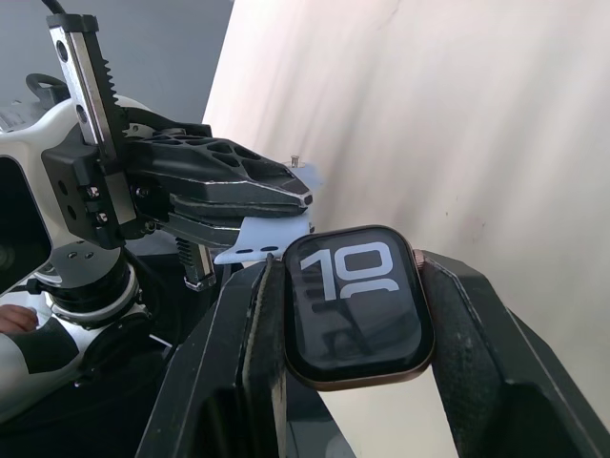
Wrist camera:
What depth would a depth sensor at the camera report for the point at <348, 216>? 0.229 meters
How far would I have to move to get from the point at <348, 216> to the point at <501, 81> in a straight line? 0.108 meters
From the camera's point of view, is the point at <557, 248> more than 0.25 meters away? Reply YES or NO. NO
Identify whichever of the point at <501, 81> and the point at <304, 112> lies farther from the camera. the point at <304, 112>
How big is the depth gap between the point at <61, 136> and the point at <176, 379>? 0.086 meters
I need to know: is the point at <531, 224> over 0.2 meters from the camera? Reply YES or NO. NO
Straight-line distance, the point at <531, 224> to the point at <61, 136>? 0.178 meters
